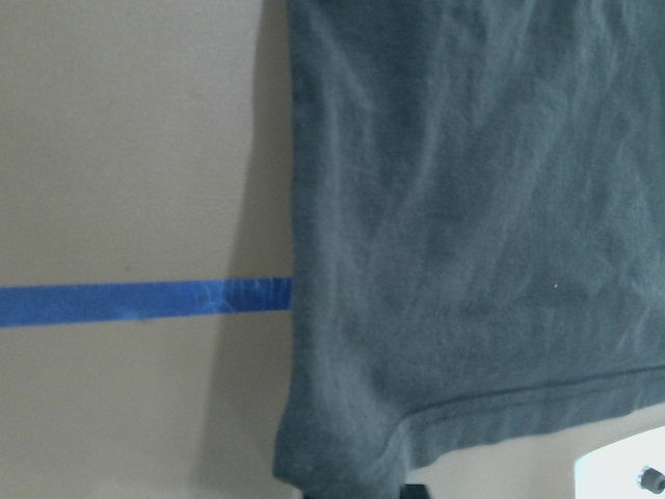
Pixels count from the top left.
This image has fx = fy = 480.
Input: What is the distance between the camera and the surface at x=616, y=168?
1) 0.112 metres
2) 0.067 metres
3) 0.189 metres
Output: 3
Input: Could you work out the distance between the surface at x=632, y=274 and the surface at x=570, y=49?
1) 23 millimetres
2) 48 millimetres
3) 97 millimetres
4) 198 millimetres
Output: 3
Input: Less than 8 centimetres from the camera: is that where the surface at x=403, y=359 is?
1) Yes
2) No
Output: 2
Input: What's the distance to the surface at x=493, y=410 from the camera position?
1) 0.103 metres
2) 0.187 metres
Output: 2
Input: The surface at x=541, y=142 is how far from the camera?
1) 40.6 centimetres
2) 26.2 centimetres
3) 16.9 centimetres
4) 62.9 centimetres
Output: 3
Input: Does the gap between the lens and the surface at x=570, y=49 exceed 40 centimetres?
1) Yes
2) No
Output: 2
